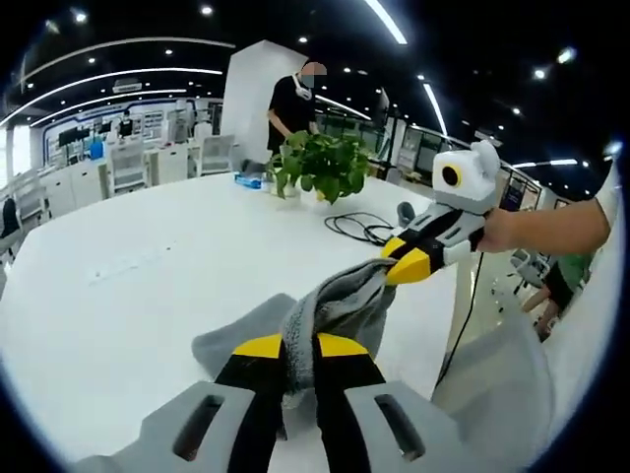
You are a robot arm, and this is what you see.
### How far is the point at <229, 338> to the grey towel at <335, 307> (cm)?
20.8 centimeters.

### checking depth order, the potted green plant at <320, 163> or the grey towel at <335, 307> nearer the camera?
The grey towel.

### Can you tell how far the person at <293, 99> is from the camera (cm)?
144.2 centimeters.

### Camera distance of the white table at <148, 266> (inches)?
14.0 inches.

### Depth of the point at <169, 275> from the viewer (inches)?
13.9 inches.

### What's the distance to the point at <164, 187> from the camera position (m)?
0.787 meters.

